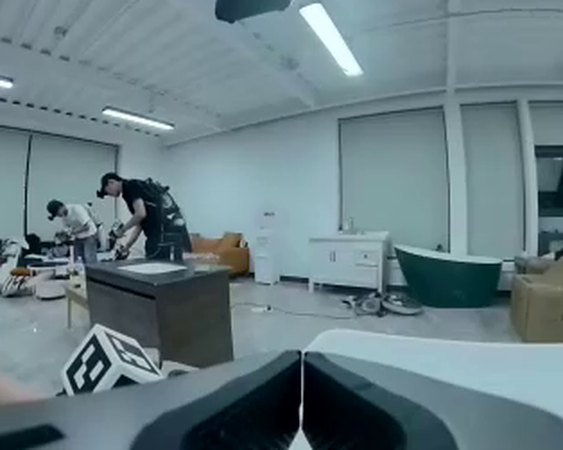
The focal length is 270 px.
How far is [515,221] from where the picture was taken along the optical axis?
2.717 m

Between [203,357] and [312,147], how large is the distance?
339.8 centimetres

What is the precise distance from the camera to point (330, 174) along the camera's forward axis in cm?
387.6

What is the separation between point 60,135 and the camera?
3.984 metres

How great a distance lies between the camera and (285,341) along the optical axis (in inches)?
83.18

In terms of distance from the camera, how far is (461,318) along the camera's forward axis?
2.262m

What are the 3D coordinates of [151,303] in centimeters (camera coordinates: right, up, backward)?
(-55.4, -33.2, -108.3)

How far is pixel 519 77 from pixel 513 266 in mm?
2356

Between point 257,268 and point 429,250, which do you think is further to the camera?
point 257,268

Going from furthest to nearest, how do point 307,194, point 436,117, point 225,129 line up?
point 225,129
point 307,194
point 436,117

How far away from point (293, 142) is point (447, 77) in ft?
7.799

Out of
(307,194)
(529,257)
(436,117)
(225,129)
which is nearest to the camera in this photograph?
(529,257)

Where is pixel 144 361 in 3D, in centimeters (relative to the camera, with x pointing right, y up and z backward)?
(-13.3, -13.0, -23.4)

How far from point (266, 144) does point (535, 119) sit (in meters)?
3.968

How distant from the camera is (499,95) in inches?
104.32

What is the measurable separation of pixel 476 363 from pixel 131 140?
6.004 metres

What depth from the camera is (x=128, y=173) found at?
4.990m

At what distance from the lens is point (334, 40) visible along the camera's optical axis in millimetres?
1993

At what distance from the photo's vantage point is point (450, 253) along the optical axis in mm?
3059

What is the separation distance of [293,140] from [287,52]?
5.183 ft

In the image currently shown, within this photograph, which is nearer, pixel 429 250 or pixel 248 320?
pixel 248 320

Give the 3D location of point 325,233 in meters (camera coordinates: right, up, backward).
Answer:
(0.642, -0.132, -3.935)

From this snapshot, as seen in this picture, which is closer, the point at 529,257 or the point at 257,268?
the point at 529,257
